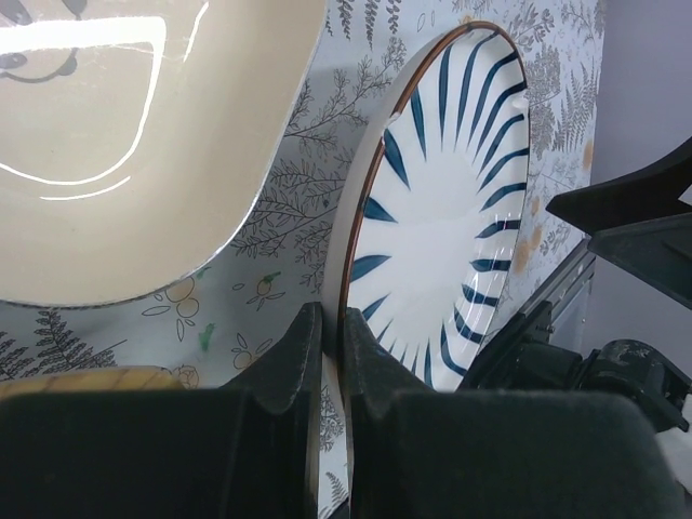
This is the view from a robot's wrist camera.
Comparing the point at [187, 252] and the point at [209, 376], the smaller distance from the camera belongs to the point at [187, 252].
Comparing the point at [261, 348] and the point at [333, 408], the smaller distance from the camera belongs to the point at [261, 348].
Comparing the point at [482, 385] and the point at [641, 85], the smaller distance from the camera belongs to the point at [482, 385].
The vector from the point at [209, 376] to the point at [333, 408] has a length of 9.7 cm.
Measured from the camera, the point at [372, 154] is 12.9 cm away.
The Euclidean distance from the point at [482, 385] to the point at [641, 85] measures 43.4 cm.
